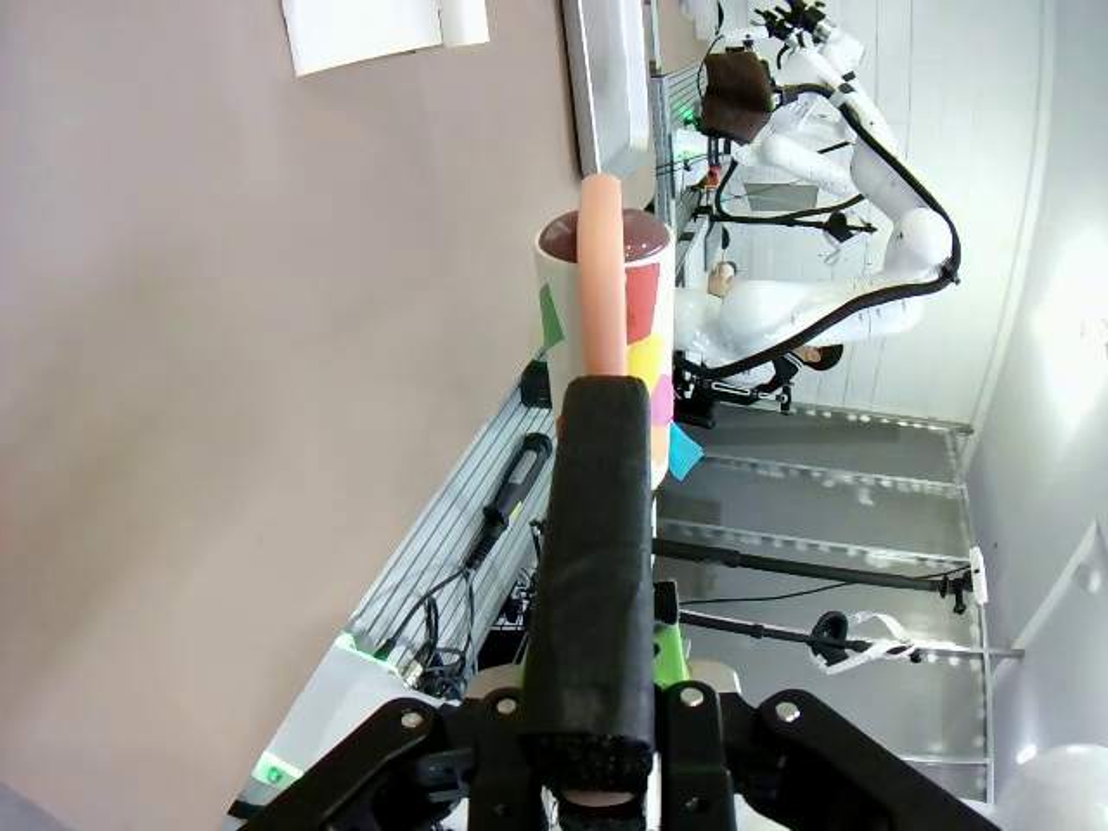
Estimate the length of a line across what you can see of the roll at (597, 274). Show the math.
Real size ≈ 1.1 cm
Opposite edges: (579, 275), (624, 274)
Size in pixels = √((624 − 579)² + (275 − 274)²) = 45 px
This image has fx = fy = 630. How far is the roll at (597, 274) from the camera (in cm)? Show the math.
Distance from the camera = focal length × real size ÷ size in pixels = 630 × 1.1 ÷ 45 = 15.4 cm
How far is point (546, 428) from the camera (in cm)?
108.0
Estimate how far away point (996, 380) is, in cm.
345.7
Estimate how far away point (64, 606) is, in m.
0.205
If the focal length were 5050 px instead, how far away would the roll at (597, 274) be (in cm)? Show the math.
Distance from the camera = focal length × real size ÷ size in pixels = 5050 × 1.1 ÷ 45 = 123.4 cm
